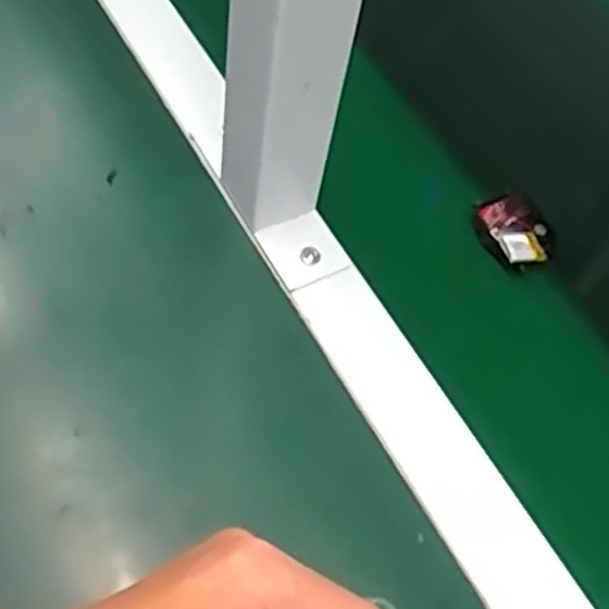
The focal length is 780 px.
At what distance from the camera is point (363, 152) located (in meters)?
0.435

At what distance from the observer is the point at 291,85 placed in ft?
1.091

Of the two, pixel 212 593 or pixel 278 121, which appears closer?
pixel 212 593

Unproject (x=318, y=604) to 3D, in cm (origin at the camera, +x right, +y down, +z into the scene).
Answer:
(0.5, 10.2, 27.0)

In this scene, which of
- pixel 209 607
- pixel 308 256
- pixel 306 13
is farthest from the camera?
pixel 308 256

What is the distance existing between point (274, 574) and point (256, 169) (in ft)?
0.619

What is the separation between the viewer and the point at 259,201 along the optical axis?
0.393 m

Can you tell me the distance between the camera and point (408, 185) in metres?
0.441

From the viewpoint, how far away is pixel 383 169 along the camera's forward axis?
438mm

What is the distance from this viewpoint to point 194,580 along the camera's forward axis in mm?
260

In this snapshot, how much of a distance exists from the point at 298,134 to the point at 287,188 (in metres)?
0.040

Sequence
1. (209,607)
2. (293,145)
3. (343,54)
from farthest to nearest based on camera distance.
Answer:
(293,145) → (343,54) → (209,607)

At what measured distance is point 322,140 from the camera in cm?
37.9

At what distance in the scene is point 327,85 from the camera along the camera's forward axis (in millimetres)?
344

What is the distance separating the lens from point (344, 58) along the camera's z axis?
33.4cm

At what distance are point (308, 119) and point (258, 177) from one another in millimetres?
39

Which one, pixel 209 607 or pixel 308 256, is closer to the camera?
pixel 209 607

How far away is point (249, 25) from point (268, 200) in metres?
0.100

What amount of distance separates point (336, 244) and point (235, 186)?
6.1cm

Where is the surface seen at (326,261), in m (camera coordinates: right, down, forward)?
(0.012, -0.023, 0.410)

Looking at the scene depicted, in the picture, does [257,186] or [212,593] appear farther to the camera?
[257,186]

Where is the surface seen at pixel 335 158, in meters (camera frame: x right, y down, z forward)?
(0.017, -0.080, 0.427)

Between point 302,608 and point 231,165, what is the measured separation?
0.224 meters
